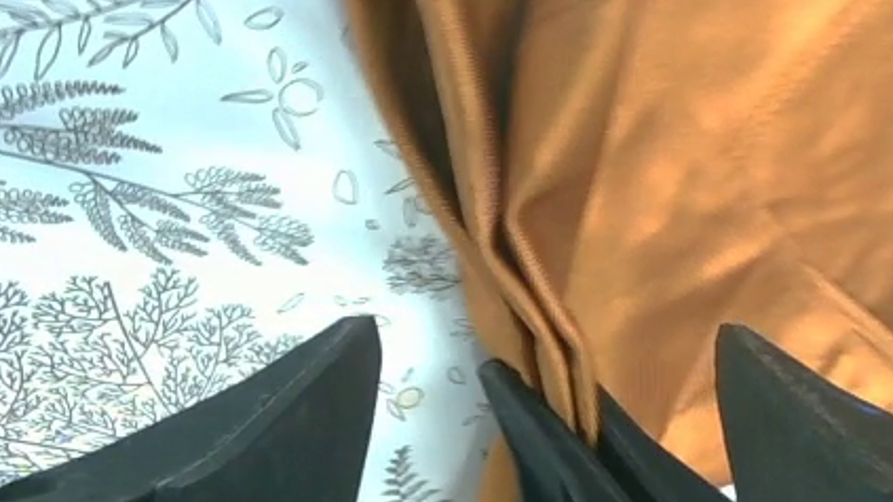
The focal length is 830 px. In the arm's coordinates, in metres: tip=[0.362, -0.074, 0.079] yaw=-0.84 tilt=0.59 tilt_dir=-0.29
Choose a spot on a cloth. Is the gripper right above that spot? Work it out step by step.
Cloth: at (767, 32)
Spot straight below the gripper: (449, 227)
Offset right in the picture: about 0.097 m
Offset up in the picture: about 0.024 m
Picture right, in the arm's axes = (cos(yaw), sin(yaw)) = (cos(-0.84), sin(-0.84)) = (0.667, -0.745)
Picture up, in the arm's axes = (-sin(yaw), cos(yaw)) = (0.745, 0.667)
Move = offset right * picture right + offset up * picture up = 0.097 * (0.667, -0.745) + 0.024 * (0.745, 0.667) = (0.083, -0.056) m
Target = tip + move = (0.362, -0.074) + (0.083, -0.056) = (0.445, -0.130) m
Distance to move = sqrt(0.083^2 + (-0.056)^2) = 0.100 m
Lined up (within 0.02 m)? 0.100 >= 0.02, so no
